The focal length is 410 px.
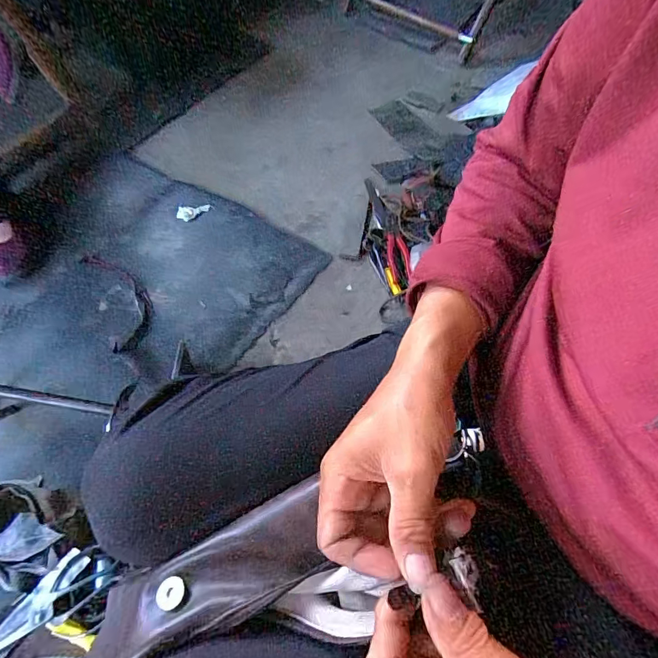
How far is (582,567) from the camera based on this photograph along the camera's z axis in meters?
0.262

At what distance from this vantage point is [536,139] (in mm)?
288

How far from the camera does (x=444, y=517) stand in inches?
9.46

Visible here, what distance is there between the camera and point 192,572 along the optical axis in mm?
270

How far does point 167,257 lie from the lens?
860 millimetres

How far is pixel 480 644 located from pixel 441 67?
1.223m

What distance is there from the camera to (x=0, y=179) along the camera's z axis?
735 millimetres

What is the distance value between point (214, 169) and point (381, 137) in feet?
1.522

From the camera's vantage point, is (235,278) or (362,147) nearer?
(235,278)

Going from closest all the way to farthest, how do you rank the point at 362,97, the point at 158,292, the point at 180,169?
the point at 158,292 < the point at 180,169 < the point at 362,97

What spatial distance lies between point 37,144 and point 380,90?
0.766m

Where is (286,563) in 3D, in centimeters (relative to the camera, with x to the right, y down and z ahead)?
(-2.7, 15.1, 26.6)

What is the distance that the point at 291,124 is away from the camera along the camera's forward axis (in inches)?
37.46

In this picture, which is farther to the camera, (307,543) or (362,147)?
(362,147)

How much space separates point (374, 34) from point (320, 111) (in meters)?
0.290

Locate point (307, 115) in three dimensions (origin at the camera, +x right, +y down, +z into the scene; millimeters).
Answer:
(-48, -491, 948)

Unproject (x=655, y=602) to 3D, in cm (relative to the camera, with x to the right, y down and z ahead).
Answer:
(17.7, 14.9, 22.4)

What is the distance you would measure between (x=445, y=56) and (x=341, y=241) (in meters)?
0.574

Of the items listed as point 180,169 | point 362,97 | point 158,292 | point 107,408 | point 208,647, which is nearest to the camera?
point 208,647

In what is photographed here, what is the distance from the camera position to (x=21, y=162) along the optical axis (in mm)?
736

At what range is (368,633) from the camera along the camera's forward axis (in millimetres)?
237

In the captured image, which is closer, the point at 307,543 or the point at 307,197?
the point at 307,543

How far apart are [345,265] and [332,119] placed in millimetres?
384
